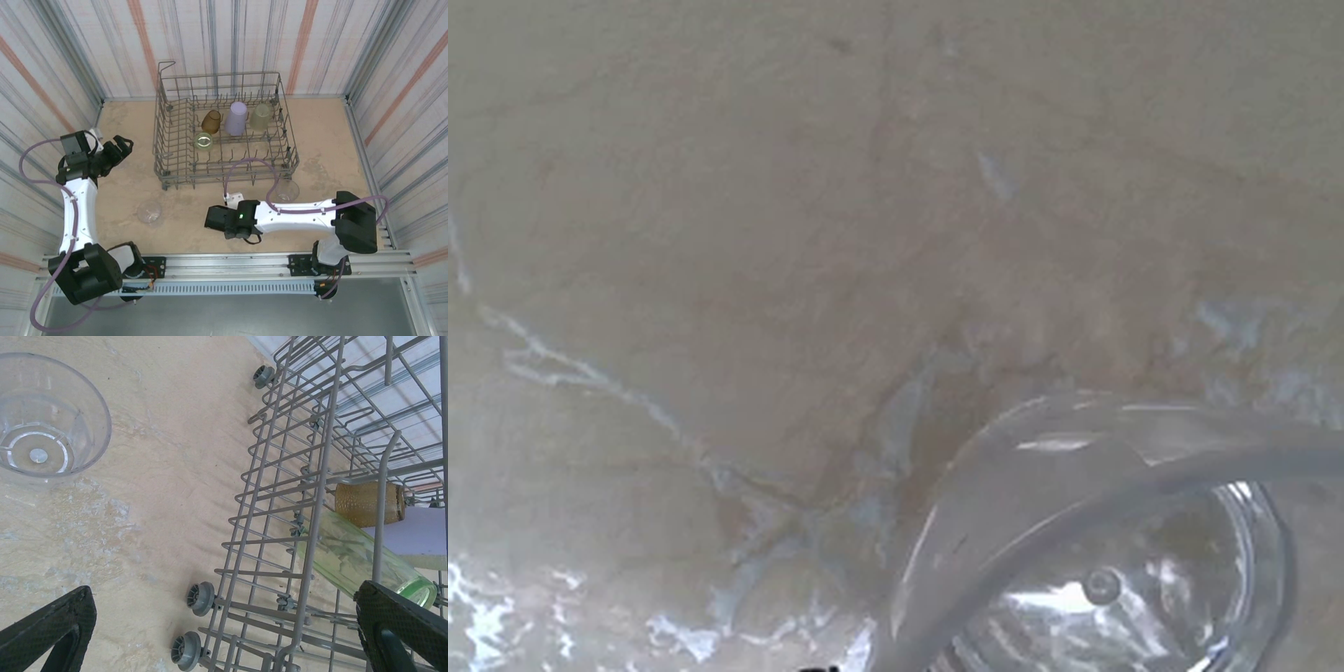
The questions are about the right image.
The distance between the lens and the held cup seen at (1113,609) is 15.4 centimetres.
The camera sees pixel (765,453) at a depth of 15.3 centimetres.
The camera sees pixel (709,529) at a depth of 15.3 centimetres.
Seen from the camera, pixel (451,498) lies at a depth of 14.9 centimetres.
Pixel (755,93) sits 15.0 centimetres from the camera.
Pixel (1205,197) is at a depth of 15.5 centimetres.
